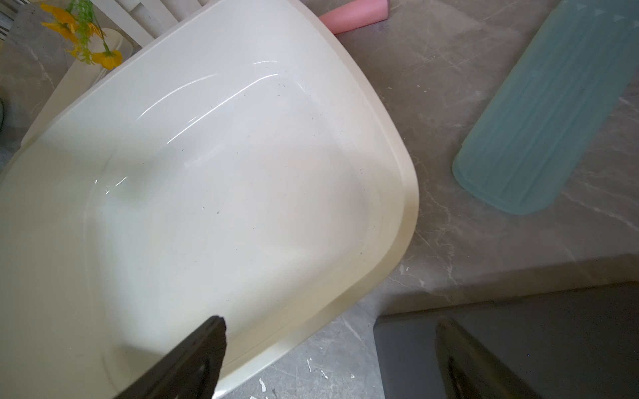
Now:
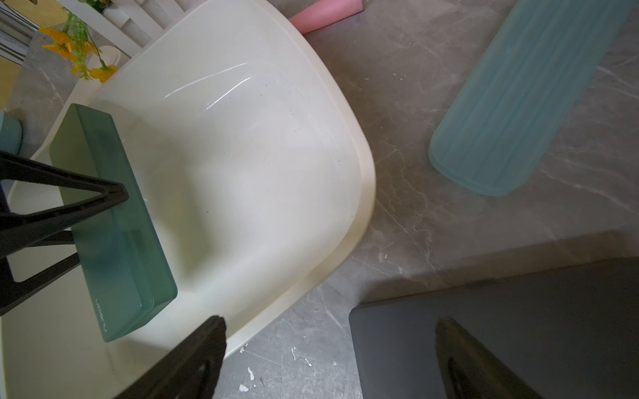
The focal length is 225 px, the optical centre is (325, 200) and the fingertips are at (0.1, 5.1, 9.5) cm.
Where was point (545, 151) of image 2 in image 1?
[569, 174]
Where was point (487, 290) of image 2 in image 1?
[514, 308]
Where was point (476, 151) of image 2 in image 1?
[500, 169]
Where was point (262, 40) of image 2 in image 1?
[286, 40]
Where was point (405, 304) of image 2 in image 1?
[428, 319]
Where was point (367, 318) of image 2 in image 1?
[391, 332]
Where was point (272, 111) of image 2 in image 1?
[289, 113]
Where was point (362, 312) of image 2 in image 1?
[386, 326]
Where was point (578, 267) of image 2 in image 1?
[596, 288]
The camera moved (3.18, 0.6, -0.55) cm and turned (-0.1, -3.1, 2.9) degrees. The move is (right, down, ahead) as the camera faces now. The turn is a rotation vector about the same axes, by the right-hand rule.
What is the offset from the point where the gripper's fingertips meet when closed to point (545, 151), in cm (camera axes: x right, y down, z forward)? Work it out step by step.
In image 1: (569, 174)
Lens distortion: small
With the camera's turn undone = (569, 174) rotated by (0.1, 3.1, -2.9) degrees = (595, 159)
Parallax in x = 595 - 545 = 50 px
Pixels from centre = 595 - 325 = 270 px
Depth = (focal length × move right - pixels from centre × move ahead) / parallax = (225 × 3.18 - 270 × (-0.55)) / 50 = (715.5 - (-148.5)) / 50 = 864 / 50 = 17.3 cm
Right of the camera ≈ 16.9 cm
Down from the camera ≈ -3.5 cm
From the fingertips = (right, down, depth) - fingertips = (16.9, -3.5, 17.3) - (0.1, 5.1, 9.5) = (16.8, -8.6, 7.8) cm
Between the fingers? no
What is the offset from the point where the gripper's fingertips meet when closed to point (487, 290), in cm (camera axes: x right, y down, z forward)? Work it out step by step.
In image 1: (514, 308)
Lens distortion: small
With the camera's turn undone = (514, 308) rotated by (0.1, 3.1, -2.9) degrees = (541, 302)
Parallax in x = 541 - 487 = 54 px
Pixels from centre = 541 - 325 = 216 px
Depth = (focal length × move right - pixels from centre × move ahead) / parallax = (225 × 3.18 - 216 × (-0.55)) / 54 = (715.5 - (-118.8)) / 54 = 834.3 / 54 = 15.4 cm
Right of the camera ≈ 11.1 cm
Down from the camera ≈ 5.8 cm
From the fingertips = (right, down, depth) - fingertips = (11.1, 5.8, 15.4) - (0.1, 5.1, 9.5) = (11.0, 0.7, 5.9) cm
Between the fingers? no
